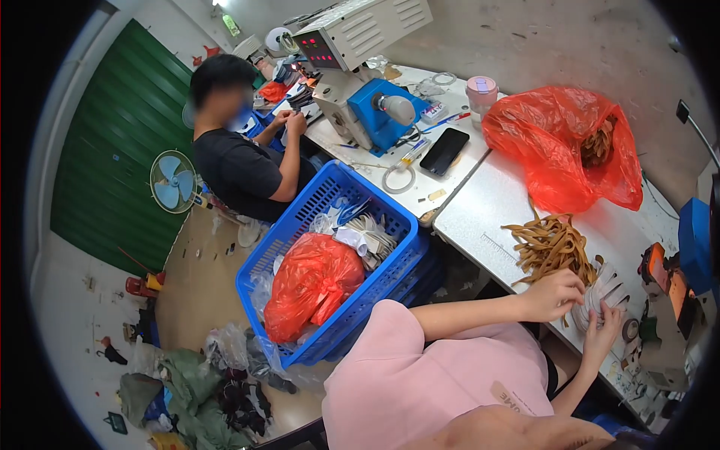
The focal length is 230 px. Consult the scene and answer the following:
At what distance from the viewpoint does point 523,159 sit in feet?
1.46

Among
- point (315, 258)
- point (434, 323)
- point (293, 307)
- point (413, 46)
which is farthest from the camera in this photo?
point (413, 46)

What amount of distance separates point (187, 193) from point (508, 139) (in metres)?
1.90

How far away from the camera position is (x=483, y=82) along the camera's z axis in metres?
0.47

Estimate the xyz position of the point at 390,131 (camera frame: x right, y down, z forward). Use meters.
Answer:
(0.042, -0.281, 0.656)

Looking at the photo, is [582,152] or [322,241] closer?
[582,152]

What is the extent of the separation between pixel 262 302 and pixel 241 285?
10.0 cm

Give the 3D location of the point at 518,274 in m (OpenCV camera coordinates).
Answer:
(0.300, 0.104, 0.412)

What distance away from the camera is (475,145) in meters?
0.57

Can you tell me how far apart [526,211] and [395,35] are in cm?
53.8

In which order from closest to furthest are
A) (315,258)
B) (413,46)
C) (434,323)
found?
(434,323) → (315,258) → (413,46)

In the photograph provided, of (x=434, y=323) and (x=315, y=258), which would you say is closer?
(x=434, y=323)

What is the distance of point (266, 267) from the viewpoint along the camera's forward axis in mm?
816

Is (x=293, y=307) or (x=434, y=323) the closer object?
(x=434, y=323)

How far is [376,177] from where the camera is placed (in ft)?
2.15

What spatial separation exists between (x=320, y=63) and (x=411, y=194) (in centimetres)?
42.7

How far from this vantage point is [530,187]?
441 millimetres

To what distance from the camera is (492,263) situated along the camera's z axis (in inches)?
17.54

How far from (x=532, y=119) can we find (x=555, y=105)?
7.7 cm

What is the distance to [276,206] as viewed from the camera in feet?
2.52

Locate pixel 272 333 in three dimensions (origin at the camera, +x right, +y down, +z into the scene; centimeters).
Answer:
(-30.8, 32.2, 58.0)

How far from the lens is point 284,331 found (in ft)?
1.87

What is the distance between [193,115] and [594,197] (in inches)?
44.96
